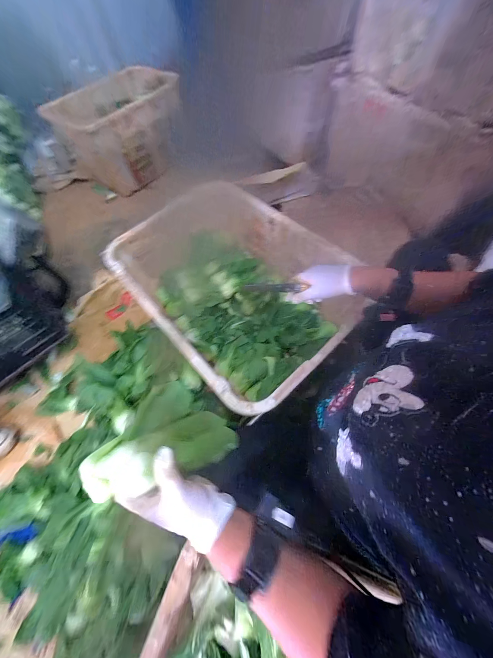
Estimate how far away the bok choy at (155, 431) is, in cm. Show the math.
Opposite edges: (81, 484), (226, 420)
Real span ≈ 22.0 cm
Span in pixels = sqrt((226 - 81)^2 + (484 - 420)^2) = 158 px
Focal length ≈ 220 px
Distance from the camera = focal length * real span / span in pixels = 220 * 22.0 / 158 = 30.6 cm
